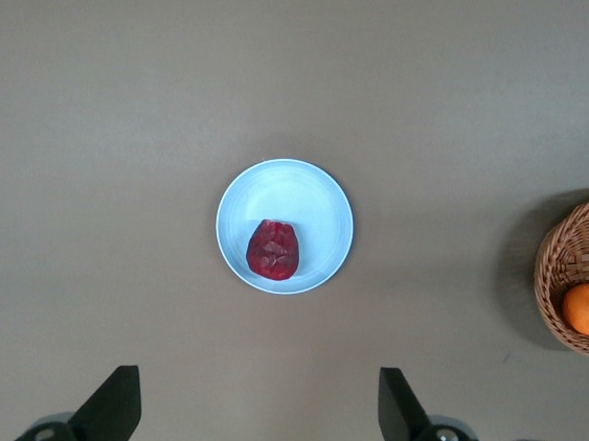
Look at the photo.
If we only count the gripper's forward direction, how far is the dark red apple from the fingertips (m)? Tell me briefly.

0.392 m from the fingertips.

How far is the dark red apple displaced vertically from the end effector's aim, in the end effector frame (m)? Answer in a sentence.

Offset is 0.006 m up.

